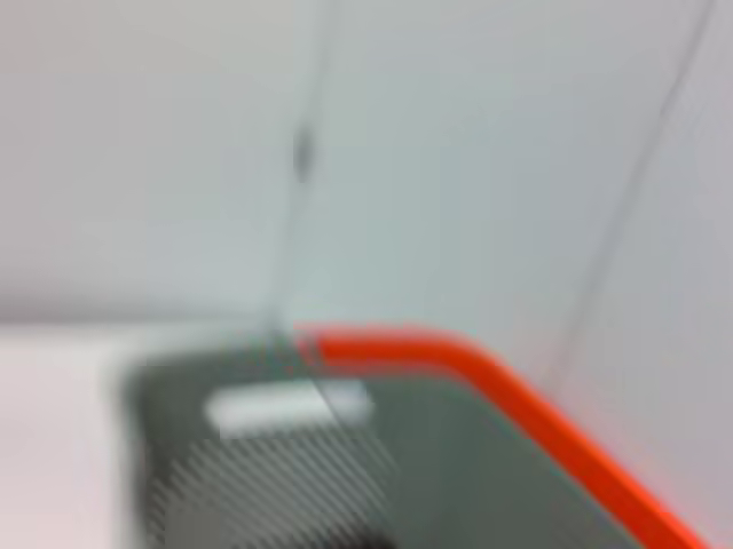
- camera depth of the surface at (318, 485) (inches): 20
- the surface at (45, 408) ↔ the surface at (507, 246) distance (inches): 15
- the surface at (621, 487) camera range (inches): 15
